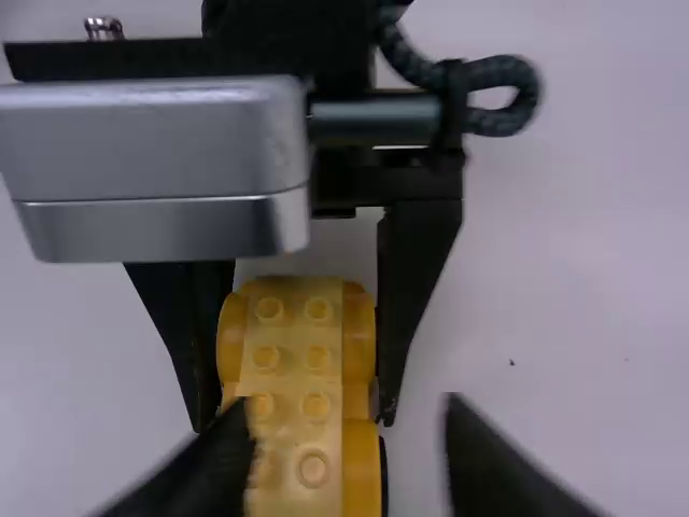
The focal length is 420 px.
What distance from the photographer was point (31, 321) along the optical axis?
0.18 meters

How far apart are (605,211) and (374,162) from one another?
159 mm

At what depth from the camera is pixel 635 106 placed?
0.26 metres

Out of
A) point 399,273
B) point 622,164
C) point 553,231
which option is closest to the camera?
point 399,273

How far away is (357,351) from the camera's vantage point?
0.14 metres

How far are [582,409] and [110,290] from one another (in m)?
0.21

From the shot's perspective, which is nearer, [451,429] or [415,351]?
[451,429]

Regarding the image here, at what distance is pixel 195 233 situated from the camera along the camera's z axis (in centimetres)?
6.4

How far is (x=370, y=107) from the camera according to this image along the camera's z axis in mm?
85

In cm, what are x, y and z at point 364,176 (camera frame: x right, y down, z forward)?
(0.5, -2.4, 11.7)

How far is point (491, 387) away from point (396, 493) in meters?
0.06

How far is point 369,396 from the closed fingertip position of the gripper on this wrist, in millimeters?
54

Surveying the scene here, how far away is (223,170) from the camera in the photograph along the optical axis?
0.06 meters

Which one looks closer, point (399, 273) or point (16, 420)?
point (399, 273)

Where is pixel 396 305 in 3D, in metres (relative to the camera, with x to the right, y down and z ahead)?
(0.016, 0.013, 0.131)

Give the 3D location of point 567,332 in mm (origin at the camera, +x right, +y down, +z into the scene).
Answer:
(96, 30, 181)

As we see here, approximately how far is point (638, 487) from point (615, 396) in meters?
0.03

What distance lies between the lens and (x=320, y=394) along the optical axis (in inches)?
4.95

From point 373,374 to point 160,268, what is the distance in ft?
0.25

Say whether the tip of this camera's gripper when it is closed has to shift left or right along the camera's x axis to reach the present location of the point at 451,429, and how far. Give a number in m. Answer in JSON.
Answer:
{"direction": "right", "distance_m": 0.020}

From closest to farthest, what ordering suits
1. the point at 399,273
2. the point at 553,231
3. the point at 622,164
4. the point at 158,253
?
the point at 158,253 → the point at 399,273 → the point at 553,231 → the point at 622,164

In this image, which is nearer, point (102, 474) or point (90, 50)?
point (90, 50)

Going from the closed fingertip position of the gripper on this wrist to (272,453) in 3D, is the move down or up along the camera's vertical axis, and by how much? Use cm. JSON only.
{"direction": "down", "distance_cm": 1.9}

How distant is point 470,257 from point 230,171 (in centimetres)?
15.9

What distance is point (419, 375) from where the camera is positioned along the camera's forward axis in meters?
0.17

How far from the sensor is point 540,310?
0.19 m

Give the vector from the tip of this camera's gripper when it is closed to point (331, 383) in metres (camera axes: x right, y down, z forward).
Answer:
(-0.005, 0.002, 0.035)
